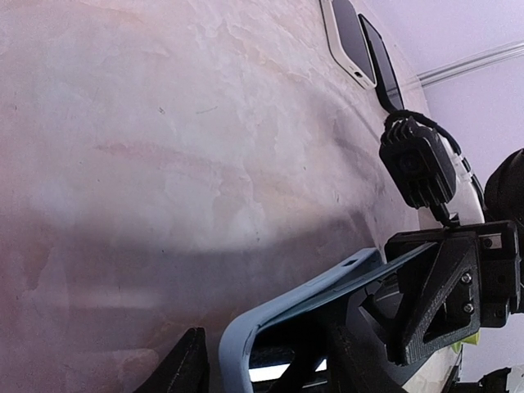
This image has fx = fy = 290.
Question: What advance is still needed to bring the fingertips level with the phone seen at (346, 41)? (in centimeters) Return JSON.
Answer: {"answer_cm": 22.2}

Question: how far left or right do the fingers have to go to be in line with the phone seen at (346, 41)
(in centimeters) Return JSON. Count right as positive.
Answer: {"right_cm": 8.1}

